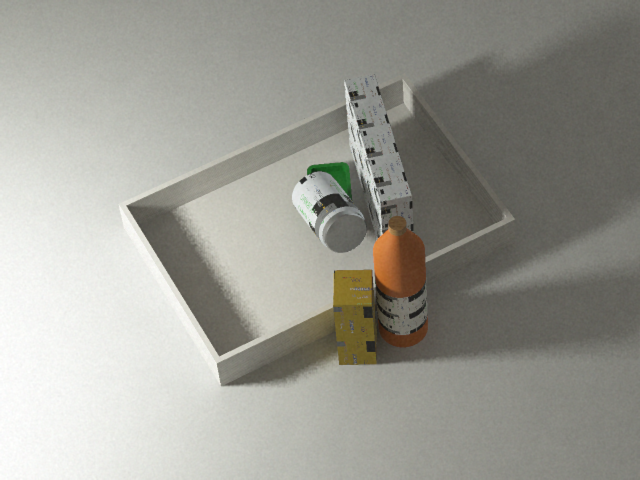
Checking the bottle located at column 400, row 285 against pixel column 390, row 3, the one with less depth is the bottle located at column 400, row 285.
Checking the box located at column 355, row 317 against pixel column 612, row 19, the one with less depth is the box located at column 355, row 317.
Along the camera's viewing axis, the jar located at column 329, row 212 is 3.8 meters out.
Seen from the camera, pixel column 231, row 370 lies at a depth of 3.8 meters.
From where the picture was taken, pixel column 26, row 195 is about 4.1 meters away.
